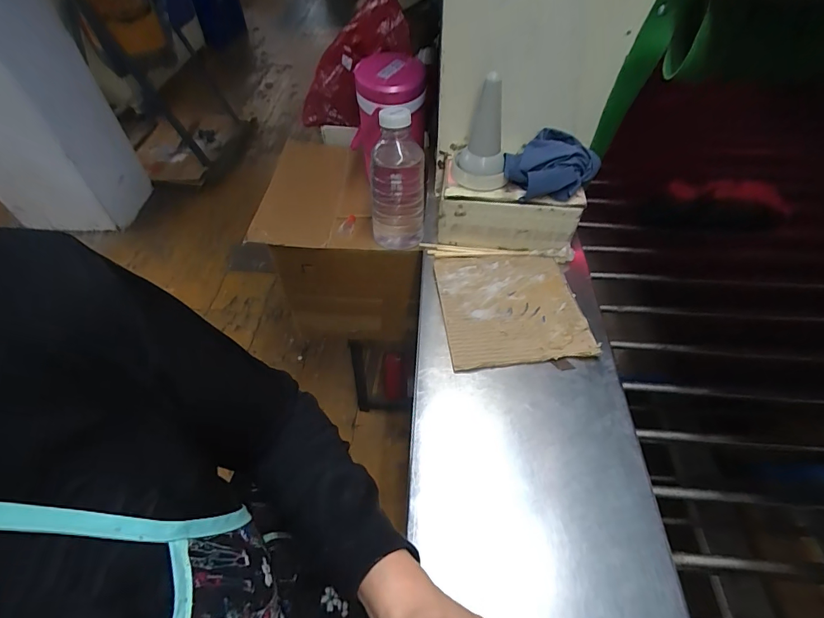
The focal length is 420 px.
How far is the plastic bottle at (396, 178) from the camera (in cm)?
69.0
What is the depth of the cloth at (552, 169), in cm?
56.7
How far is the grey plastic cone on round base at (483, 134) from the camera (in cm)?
54.9
